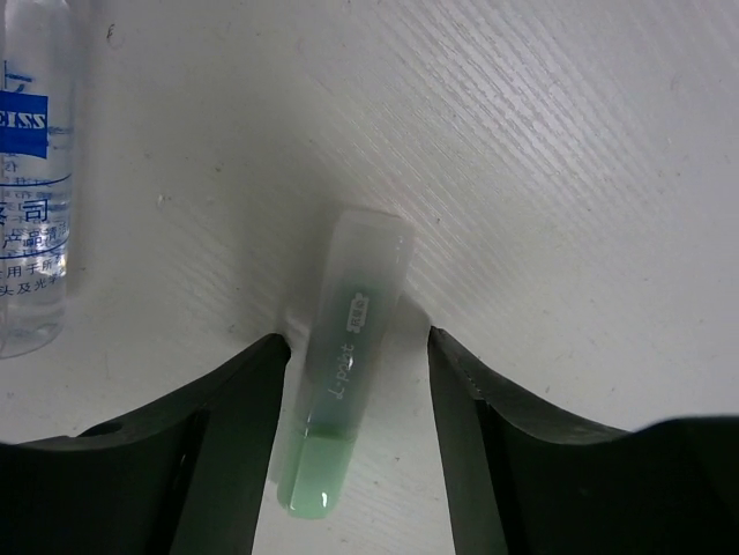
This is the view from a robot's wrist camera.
| the bottle at 29,231 lateral offset from jaws | Left by 2.9 inches. |
| the green marker at 344,382 separation from fingertips | 0.6 inches. |
